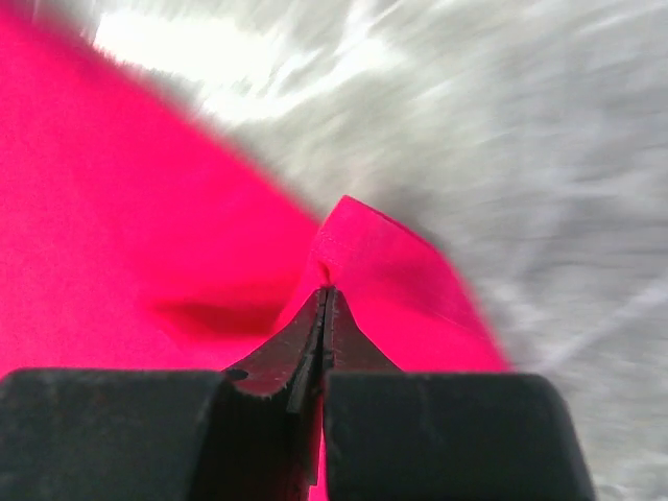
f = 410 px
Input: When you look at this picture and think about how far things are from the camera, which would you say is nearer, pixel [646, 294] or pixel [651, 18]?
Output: pixel [651, 18]
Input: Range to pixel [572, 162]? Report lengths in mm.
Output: 163 mm
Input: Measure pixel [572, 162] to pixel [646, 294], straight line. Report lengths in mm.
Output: 74 mm
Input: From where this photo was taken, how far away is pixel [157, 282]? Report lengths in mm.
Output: 196 mm
